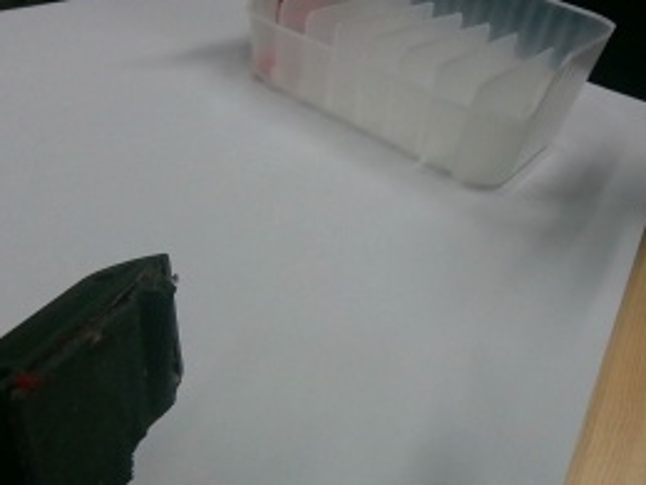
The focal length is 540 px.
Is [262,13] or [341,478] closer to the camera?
[341,478]

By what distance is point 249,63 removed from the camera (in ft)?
1.467

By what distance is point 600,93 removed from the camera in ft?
1.651

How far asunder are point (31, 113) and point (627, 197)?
38.7 centimetres

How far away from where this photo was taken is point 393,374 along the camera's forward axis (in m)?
0.220

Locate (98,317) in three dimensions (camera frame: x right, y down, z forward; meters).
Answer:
(-0.029, 0.010, 0.073)

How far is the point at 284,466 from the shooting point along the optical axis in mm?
185

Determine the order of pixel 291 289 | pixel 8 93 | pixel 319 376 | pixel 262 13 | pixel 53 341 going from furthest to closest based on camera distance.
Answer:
pixel 262 13 → pixel 8 93 → pixel 291 289 → pixel 319 376 → pixel 53 341

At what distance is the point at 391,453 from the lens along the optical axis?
19.2 cm

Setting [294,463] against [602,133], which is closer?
[294,463]

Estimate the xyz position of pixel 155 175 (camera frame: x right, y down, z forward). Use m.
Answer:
(-0.091, -0.037, 0.310)

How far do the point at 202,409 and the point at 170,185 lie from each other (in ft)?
0.475

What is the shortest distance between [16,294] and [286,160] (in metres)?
0.163

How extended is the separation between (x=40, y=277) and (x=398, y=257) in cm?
16.3

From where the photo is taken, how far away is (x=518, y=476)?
0.188 m

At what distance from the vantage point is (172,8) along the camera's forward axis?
20.54 inches

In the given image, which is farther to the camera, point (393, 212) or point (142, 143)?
point (142, 143)

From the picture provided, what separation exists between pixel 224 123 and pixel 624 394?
0.936 feet

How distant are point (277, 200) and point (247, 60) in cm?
19.3

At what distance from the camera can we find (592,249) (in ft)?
0.992

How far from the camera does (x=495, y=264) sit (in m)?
0.282

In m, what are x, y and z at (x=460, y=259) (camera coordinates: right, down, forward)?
(0.074, 0.009, 0.281)

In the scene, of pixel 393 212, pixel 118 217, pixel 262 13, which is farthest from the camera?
pixel 262 13
